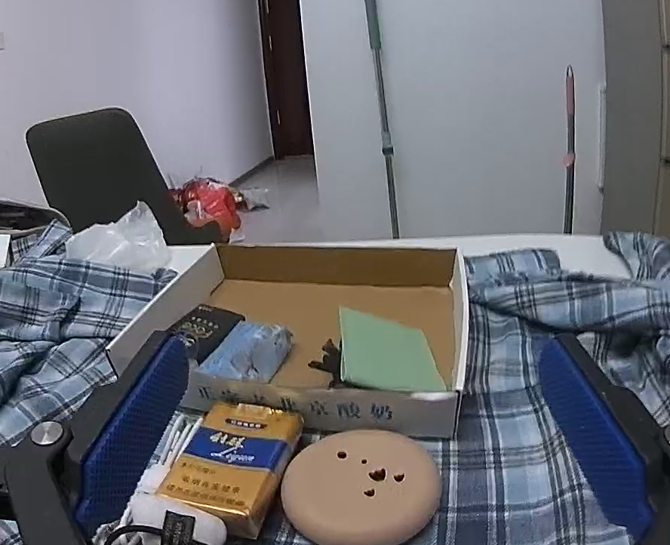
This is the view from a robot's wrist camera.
the spot at pixel (69, 492) depth estimate: 3 inches
the spot at pixel (431, 489) observed depth: 8 inches
depth reading for the spot at pixel (212, 126): 127 inches
camera depth of the spot at pixel (45, 343): 14 inches
the spot at pixel (426, 488) ↔ the spot at pixel (665, 483) distance: 7 inches
the spot at pixel (157, 95) camera range: 101 inches
